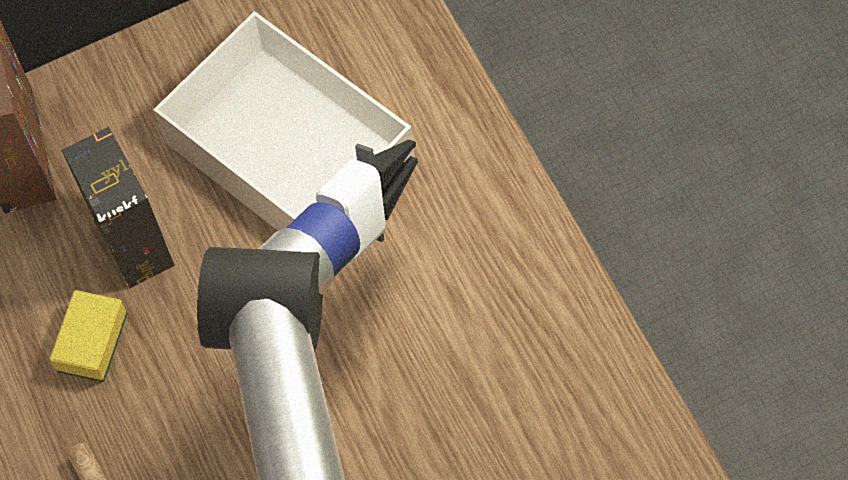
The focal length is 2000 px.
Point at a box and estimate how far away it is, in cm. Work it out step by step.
Position in the image: (119, 207)
Endpoints: (94, 219), (145, 194)
Apparent size = √((145 − 94)² + (219 − 194)²) = 57 px
Actual size ≈ 6.2 cm
Depth = focal length × actual size / apparent size = 2000 × 6.2 / 57 = 217.5 cm
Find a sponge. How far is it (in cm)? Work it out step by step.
Position in the image: (88, 336)
Endpoints: (75, 375), (102, 296)
Apparent size = √((102 − 75)² + (375 − 296)²) = 83 px
Actual size ≈ 9.4 cm
Depth = focal length × actual size / apparent size = 2000 × 9.4 / 83 = 226.5 cm
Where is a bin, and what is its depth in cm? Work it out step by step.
Position in the image: (272, 121)
Endpoints: (230, 192), (328, 67)
Apparent size = √((328 − 230)² + (192 − 67)²) = 159 px
Actual size ≈ 18.8 cm
Depth = focal length × actual size / apparent size = 2000 × 18.8 / 159 = 236.5 cm
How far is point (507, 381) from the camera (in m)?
2.254
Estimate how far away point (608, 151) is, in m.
3.271
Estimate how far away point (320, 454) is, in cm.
179.1
